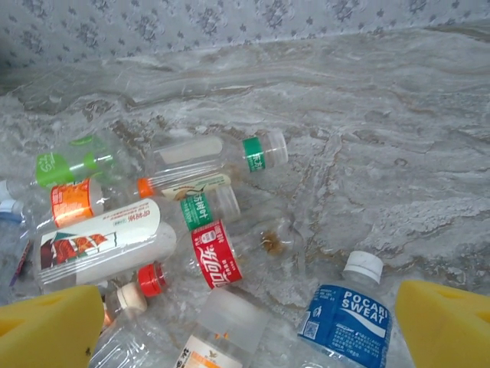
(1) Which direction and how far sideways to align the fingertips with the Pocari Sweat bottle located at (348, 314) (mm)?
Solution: 77 millimetres right
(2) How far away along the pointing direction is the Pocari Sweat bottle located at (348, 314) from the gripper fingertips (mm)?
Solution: 93 millimetres
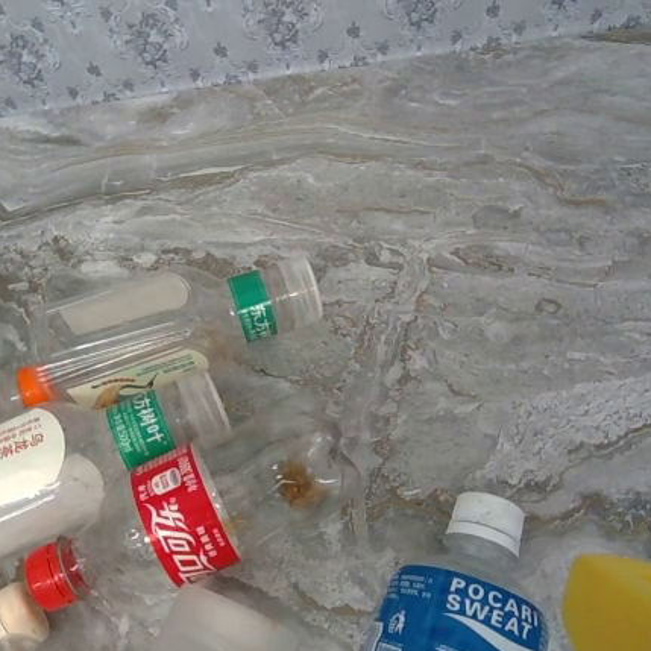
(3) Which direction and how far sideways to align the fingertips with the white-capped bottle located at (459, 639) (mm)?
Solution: 70 millimetres right
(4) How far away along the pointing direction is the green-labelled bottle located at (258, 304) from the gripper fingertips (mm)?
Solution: 241 millimetres
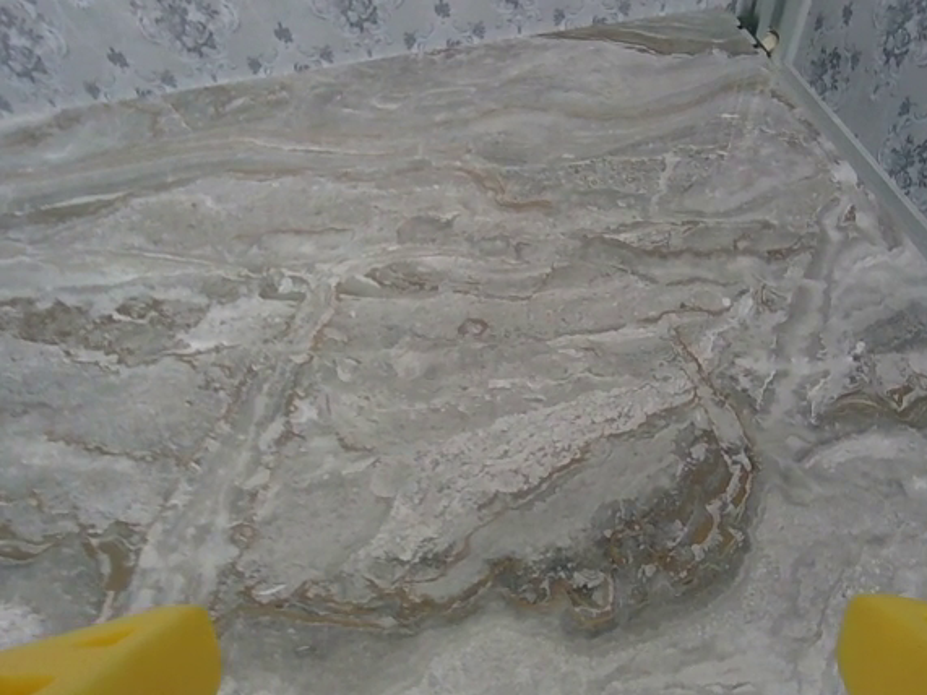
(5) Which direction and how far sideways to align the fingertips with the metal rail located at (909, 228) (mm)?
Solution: 205 millimetres right
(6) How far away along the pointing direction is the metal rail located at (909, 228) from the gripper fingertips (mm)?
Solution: 267 millimetres
